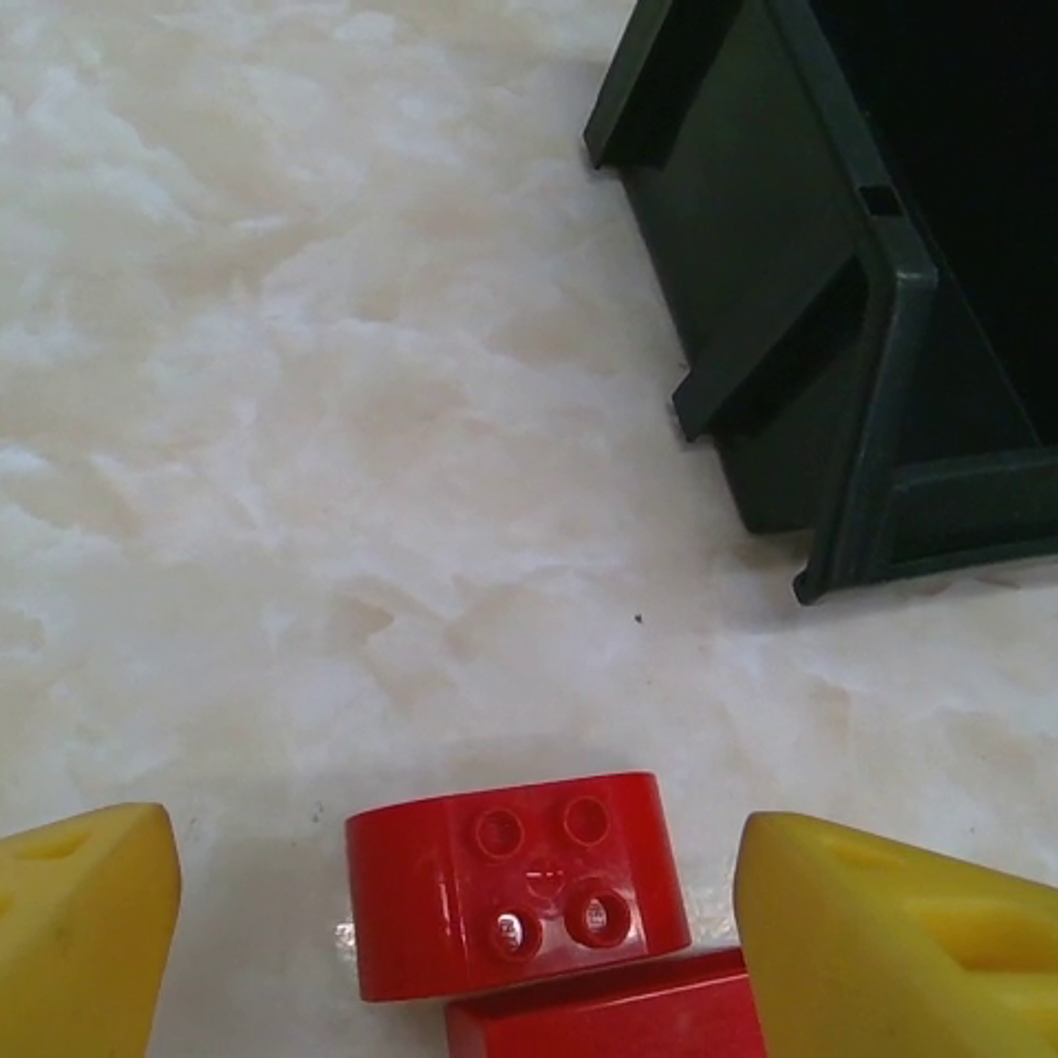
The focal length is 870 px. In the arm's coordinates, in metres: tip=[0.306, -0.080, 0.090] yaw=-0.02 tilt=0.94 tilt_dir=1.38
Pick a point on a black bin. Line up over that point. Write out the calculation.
Black bin: pixel (821, 241)
Where the gripper would land: (367, 897)
Offset right in the image ≈ 0.073 m
Offset up in the image ≈ 0.112 m
Image right, in the arm's axes = (cos(yaw), sin(yaw)) = (cos(-0.02), sin(-0.02)) = (1.000, -0.020)
Image up, in the arm's axes = (-sin(yaw), cos(yaw)) = (0.020, 1.000)
Move = offset right × image right + offset up × image up = 0.073 × (1.000, -0.020) + 0.112 × (0.020, 1.000) = (0.075, 0.111) m
Target = tip + move = (0.306, -0.080) + (0.075, 0.111) = (0.381, 0.031) m
Distance to move = √(0.075² + 0.111²) = 0.134 m
Lined up before the move (within 0.02 m)? 0.134 ≥ 0.02, so no
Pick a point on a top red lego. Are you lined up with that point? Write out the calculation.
Top red lego: pixel (521, 882)
Where the gripper would land: (367, 897)
Offset right in the image ≈ 0.025 m
Offset up in the image ≈ 0.001 m
Image right, in the arm's axes = (cos(yaw), sin(yaw)) = (cos(-0.02), sin(-0.02)) = (1.000, -0.020)
Image up, in the arm's axes = (-sin(yaw), cos(yaw)) = (0.020, 1.000)
Move = offset right × image right + offset up × image up = 0.025 × (1.000, -0.020) + 0.001 × (0.020, 1.000) = (0.025, 0.001) m
Target = tip + move = (0.306, -0.080) + (0.025, 0.001) = (0.331, -0.079) m
Distance to move = √(0.025² + 0.001²) = 0.025 m
Lined up (within 0.02 m)? 0.025 ≥ 0.02, so no
